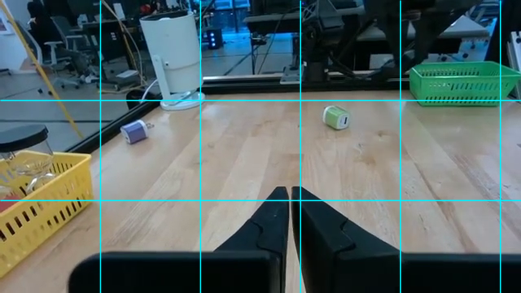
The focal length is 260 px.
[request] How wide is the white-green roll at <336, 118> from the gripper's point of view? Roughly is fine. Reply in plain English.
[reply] From the image, the width of the white-green roll at <336, 118> is estimated at 0.04 metres.
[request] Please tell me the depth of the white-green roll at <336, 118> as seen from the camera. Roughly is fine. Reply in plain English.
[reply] The camera sees the white-green roll at <336, 118> at a depth of 0.42 metres.
